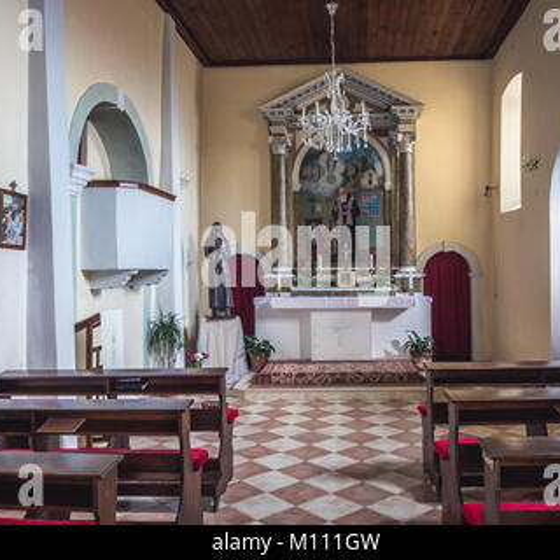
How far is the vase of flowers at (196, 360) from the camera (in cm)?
780.5
